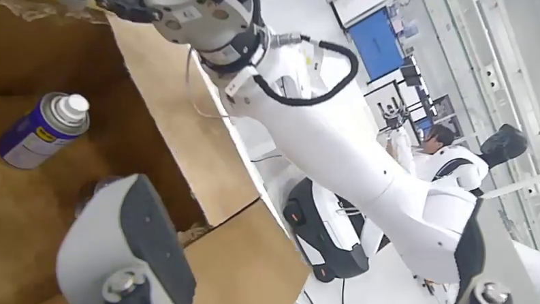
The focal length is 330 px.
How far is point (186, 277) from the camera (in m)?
0.103
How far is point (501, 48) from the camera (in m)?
5.871
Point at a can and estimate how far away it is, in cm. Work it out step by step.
Position in the image: (45, 129)
Edges: (30, 111), (58, 150)
Size in the image = √((58 − 30)² + (150 − 111)²) = 48 px
Actual size ≈ 4.0 cm
Distance from the camera = focal length × actual size ÷ size in the image = 330 × 4.0 ÷ 48 = 27.5 cm
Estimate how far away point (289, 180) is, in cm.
225.9
